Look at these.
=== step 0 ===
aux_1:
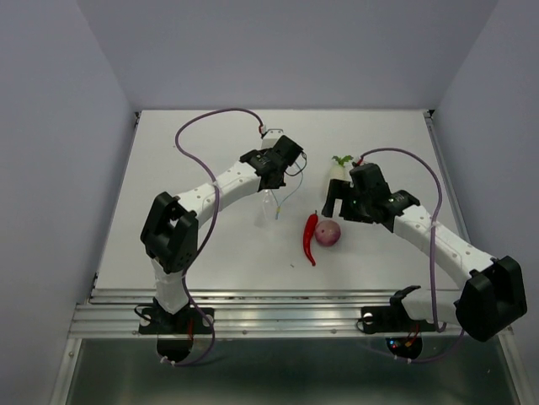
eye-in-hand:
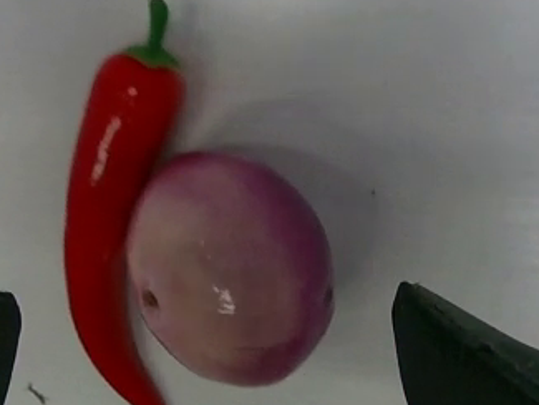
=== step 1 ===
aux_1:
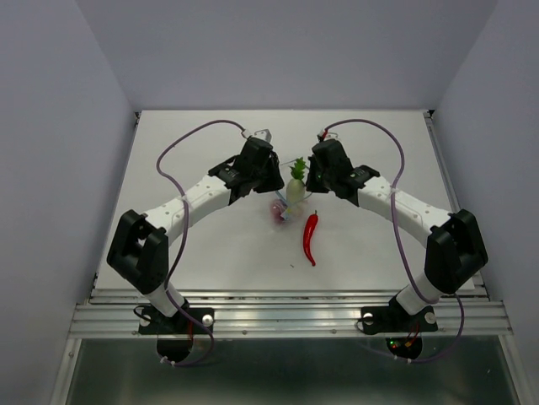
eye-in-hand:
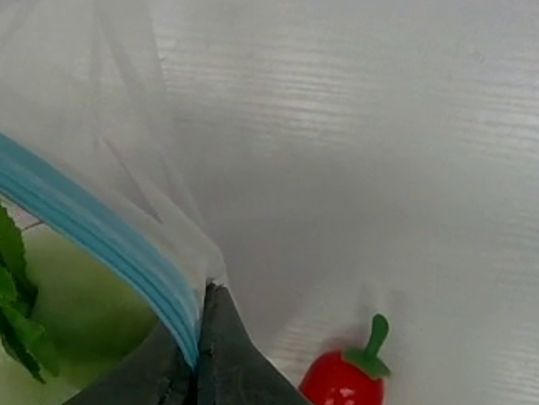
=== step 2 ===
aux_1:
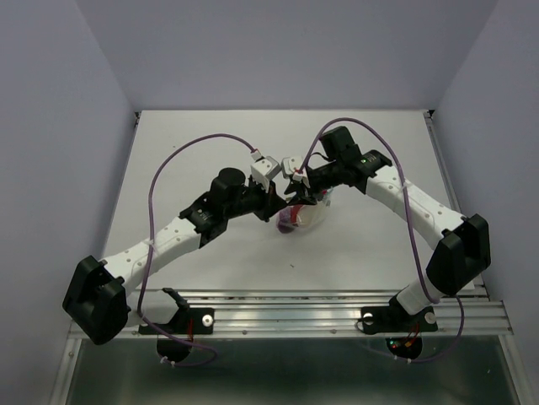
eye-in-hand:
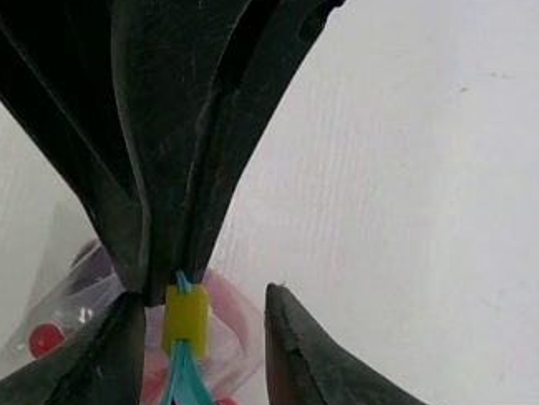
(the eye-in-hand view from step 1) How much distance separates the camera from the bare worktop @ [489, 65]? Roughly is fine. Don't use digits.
Two hundred forty-eight millimetres.

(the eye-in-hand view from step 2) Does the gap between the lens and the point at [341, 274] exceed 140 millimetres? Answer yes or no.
Yes.

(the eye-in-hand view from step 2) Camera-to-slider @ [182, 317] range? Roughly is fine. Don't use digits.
One hundred forty-two millimetres.

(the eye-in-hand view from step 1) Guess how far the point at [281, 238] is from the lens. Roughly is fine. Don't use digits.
Two hundred seventy-one millimetres.

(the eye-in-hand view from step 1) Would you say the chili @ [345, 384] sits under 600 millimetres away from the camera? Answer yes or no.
Yes.

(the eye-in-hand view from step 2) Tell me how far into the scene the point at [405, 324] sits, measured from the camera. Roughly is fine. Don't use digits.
Three hundred fifty-nine millimetres.

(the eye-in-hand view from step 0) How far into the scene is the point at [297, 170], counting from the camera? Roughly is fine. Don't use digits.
Two hundred forty-two millimetres.

